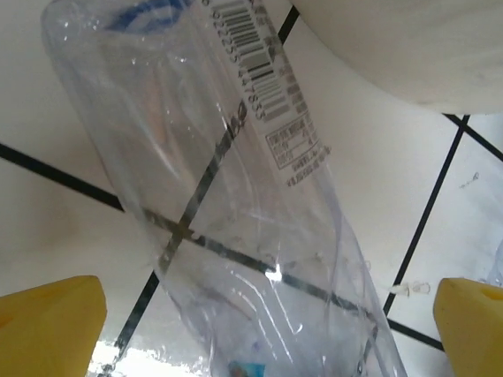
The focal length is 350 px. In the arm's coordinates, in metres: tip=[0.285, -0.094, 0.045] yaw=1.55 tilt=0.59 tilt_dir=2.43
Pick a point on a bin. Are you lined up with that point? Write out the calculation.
Bin: pixel (425, 15)
Where the gripper would land: (228, 258)
Gap right in the picture ≈ 0.041 m
Gap up in the picture ≈ 0.076 m
Picture right, in the arm's axes = (cos(yaw), sin(yaw)) = (cos(1.55), sin(1.55)) = (0.021, 1.000)
Picture up, in the arm's axes = (-sin(yaw), cos(yaw)) = (-1.000, 0.021)
Move = gap right × picture right + gap up × picture up = 0.041 × (0.021, 1.000) + 0.076 × (-1.000, 0.021) = (-0.075, 0.043) m
New position = tip + move = (0.285, -0.094) + (-0.075, 0.043) = (0.210, -0.051) m
Distance to move = √((-0.075)² + 0.043²) = 0.086 m
Lined up (within 0.02 m)? 0.086 ≥ 0.02, so no
